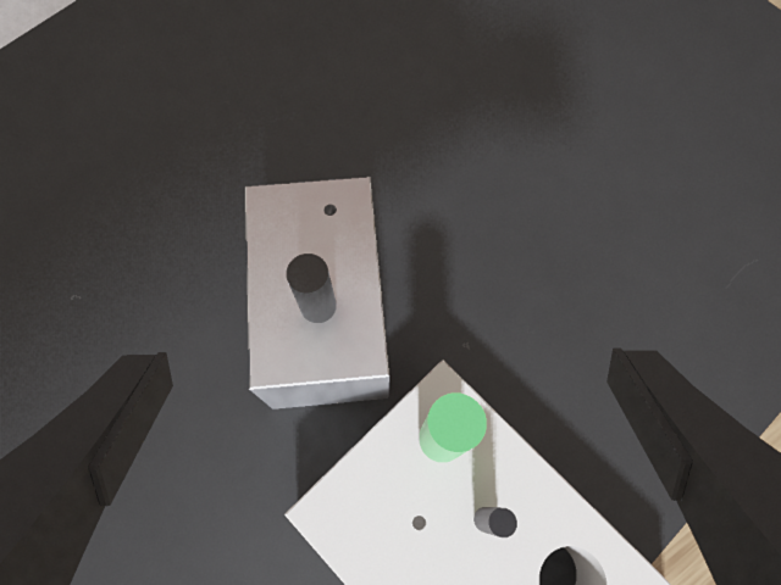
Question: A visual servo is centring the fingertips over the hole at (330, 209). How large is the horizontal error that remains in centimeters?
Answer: 7.4cm

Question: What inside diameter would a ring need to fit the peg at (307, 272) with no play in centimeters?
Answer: 1.2cm

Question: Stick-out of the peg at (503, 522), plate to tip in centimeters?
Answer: 3.0cm

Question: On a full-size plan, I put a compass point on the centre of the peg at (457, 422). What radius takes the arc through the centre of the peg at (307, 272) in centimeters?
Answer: 5.8cm

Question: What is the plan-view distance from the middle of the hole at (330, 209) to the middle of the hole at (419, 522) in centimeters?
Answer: 10.6cm

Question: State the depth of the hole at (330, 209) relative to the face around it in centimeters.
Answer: 0.7cm

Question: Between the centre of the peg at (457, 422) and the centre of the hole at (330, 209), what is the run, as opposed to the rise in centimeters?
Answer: 8.5cm

